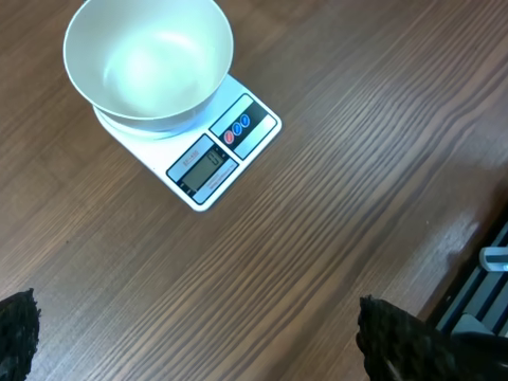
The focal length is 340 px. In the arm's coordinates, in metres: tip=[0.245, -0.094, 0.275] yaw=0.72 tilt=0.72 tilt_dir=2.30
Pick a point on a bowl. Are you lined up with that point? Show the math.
Bowl: pixel (148, 57)
Spot straight below the gripper: (206, 292)
Error right in the image: about -0.068 m
Error up in the image: about 0.265 m
Image right, in the arm's axes = (cos(yaw), sin(yaw)) = (cos(0.72), sin(0.72)) = (0.752, 0.659)
Image up, in the arm's axes = (-sin(yaw), cos(yaw)) = (-0.659, 0.752)
Move = error right * image right + error up * image up = -0.068 * (0.752, 0.659) + 0.265 * (-0.659, 0.752) = (-0.226, 0.154) m
Goal = tip + move = (0.245, -0.094) + (-0.226, 0.154) = (0.019, 0.060) m
Length of the move = sqrt((-0.226)^2 + 0.154^2) = 0.273 m
Lined up (within 0.02 m)? 0.273 >= 0.02, so no
